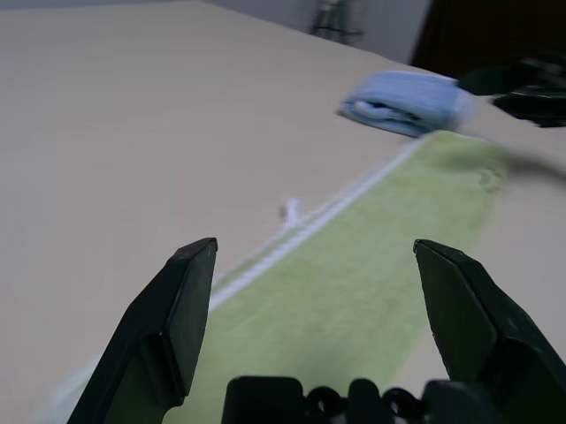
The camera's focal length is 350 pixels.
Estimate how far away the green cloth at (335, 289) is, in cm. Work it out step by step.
True size: about 13.8 cm
Endpoints: (291, 227), (395, 374)
Size in the image = sqrt((395 - 291)^2 + (374 - 227)^2) = 180 px
Depth = focal length * true size / size in the image = 350 * 13.8 / 180 = 26.8 cm
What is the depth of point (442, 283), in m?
0.101
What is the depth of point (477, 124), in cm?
56.4
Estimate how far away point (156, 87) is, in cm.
51.5
